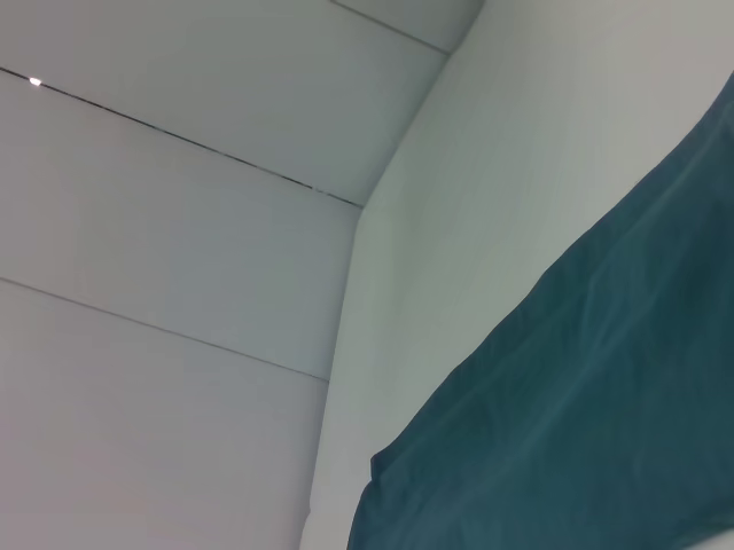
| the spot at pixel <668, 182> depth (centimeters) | 40.9 |
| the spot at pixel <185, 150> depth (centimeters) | 128.1 |
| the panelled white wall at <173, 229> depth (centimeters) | 118.4 |
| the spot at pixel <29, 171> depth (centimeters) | 115.0 |
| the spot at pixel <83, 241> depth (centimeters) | 111.3 |
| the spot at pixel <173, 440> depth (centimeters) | 99.0 |
